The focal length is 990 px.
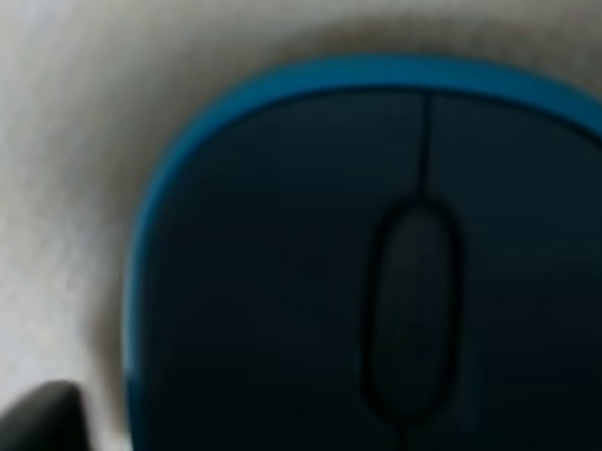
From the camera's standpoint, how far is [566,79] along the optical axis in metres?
0.106

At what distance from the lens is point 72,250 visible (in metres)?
0.126

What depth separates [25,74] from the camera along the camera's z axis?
11.4cm

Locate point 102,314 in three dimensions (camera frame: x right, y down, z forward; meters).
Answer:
(-0.025, 0.011, 0.131)

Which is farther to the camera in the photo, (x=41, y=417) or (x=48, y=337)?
(x=48, y=337)

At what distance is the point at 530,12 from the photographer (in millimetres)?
103

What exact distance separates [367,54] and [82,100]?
0.034 m

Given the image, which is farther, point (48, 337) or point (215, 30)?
point (48, 337)

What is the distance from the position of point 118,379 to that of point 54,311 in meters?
0.013

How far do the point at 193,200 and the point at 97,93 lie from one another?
1.9 cm

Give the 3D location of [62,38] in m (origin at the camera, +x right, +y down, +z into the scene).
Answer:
(-0.026, -0.021, 0.111)

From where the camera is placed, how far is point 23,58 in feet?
0.372

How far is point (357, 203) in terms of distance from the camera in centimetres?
10.0

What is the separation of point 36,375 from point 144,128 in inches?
1.64

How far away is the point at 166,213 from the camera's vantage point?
4.25 inches

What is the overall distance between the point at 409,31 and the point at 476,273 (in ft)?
0.090

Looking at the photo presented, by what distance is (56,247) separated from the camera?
4.96 inches

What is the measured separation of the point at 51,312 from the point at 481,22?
0.066m

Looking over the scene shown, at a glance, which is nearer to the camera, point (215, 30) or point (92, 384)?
point (215, 30)

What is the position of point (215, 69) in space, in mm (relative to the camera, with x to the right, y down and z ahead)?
(-9, -17, 111)

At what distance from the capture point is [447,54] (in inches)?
4.21
